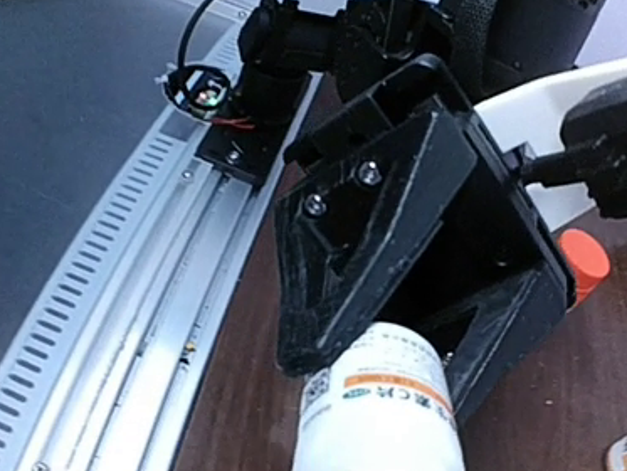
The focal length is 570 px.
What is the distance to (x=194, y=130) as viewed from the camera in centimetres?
52.6

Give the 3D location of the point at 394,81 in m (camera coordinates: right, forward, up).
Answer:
(0.024, 0.171, 0.048)

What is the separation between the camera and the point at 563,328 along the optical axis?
1.724ft

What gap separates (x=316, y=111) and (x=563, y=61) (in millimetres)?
419

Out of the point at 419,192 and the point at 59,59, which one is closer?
the point at 419,192

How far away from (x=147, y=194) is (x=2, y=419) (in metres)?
0.218

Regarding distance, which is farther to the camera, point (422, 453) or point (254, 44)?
point (254, 44)

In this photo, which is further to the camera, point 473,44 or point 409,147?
point 473,44

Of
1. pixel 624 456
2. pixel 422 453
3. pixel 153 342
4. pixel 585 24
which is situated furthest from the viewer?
pixel 624 456

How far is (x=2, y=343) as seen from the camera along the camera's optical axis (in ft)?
1.111

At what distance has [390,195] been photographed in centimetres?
14.1

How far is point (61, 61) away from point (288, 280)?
1.603 ft

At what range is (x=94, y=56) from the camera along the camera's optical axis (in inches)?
21.64

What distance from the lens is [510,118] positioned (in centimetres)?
17.4

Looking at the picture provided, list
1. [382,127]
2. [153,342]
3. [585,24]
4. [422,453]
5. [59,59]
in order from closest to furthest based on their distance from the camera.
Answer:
[422,453]
[382,127]
[585,24]
[153,342]
[59,59]

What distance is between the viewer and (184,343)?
0.390m

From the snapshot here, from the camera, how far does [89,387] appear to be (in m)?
0.344

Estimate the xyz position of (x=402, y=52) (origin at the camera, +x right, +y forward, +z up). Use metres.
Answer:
(0.043, 0.273, 0.091)

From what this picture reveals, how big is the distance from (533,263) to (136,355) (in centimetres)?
28.7

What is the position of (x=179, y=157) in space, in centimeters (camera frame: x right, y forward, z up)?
(-12.0, 49.8, 6.9)

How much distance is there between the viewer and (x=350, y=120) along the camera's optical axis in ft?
0.582

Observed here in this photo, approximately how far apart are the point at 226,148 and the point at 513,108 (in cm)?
37.5

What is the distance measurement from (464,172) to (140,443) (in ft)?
0.916
